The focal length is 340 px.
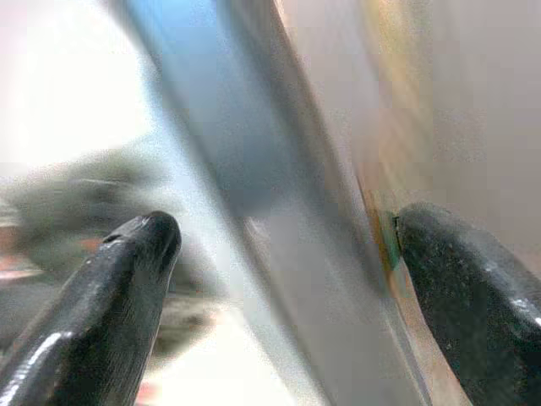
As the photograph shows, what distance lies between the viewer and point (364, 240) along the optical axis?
86 mm

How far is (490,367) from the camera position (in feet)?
0.211

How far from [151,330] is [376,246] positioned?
0.058 meters

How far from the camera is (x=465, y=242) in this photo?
2.93 inches

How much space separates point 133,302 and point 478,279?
0.070m

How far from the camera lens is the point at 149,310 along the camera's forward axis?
81 millimetres

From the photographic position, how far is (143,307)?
0.251 ft

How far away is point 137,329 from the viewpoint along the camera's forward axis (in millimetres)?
74

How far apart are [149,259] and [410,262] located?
0.062 metres

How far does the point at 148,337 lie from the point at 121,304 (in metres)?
0.021

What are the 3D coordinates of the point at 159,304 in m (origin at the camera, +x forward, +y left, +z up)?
(0.091, 0.030, -0.028)

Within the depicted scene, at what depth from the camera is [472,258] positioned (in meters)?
0.070

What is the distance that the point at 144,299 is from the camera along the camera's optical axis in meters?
0.078

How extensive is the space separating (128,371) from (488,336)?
0.071 metres

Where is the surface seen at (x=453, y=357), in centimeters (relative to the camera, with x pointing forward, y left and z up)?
(7.2, -3.9, -3.4)

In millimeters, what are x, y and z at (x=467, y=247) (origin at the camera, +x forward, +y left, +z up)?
(73, -42, -10)

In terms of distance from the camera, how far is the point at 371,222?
0.091 meters
